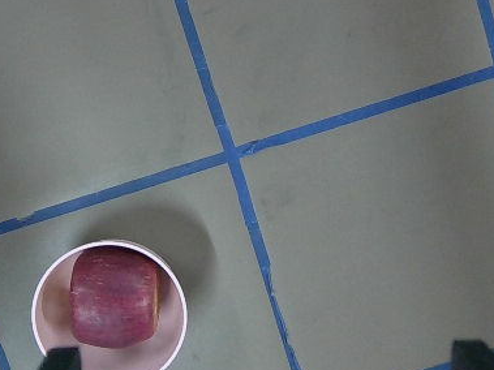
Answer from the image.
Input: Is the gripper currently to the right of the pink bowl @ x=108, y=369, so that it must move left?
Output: Yes.
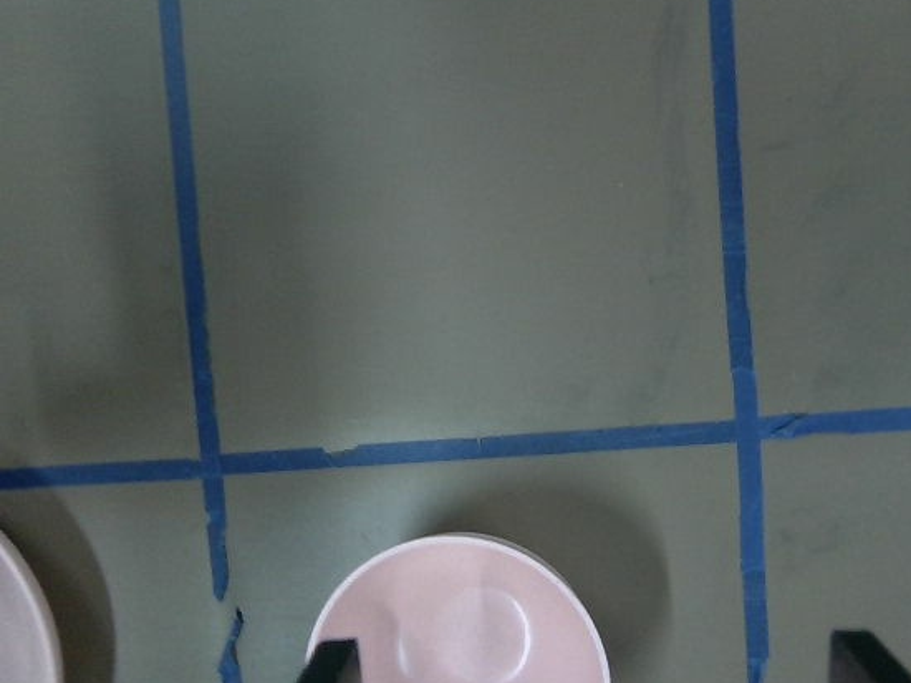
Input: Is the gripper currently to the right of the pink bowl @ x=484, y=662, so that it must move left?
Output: Yes.
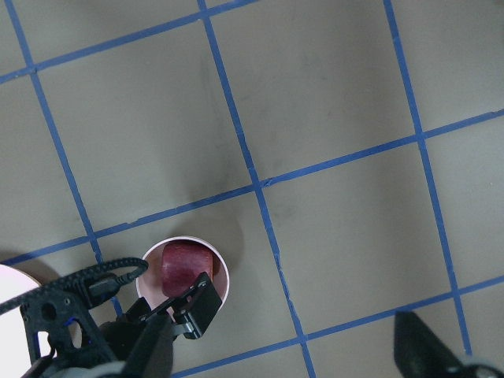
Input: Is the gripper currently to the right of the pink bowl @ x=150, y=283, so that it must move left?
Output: Yes.
